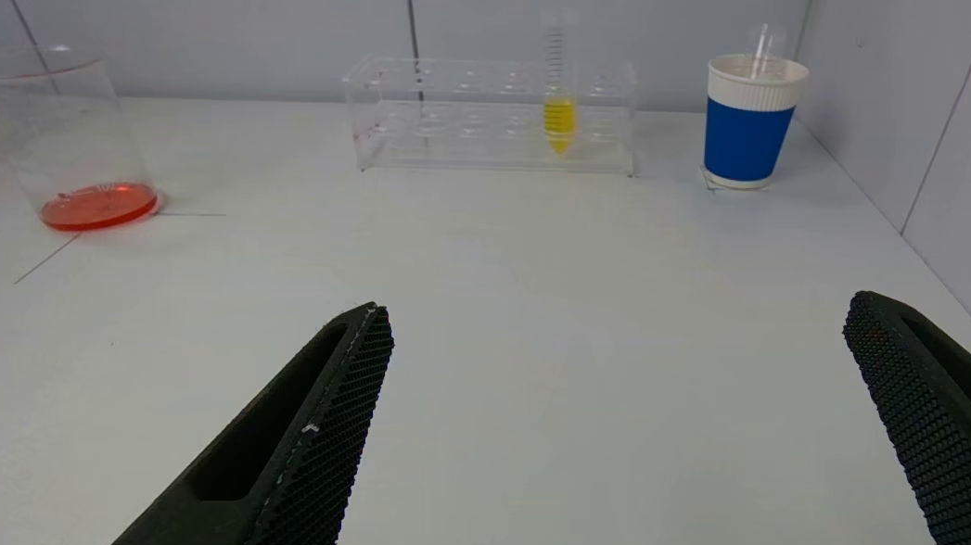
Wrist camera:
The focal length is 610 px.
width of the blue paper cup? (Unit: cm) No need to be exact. 6 centimetres.
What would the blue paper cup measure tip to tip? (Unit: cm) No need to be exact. 9 centimetres.
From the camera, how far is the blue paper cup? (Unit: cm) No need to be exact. 45 centimetres.
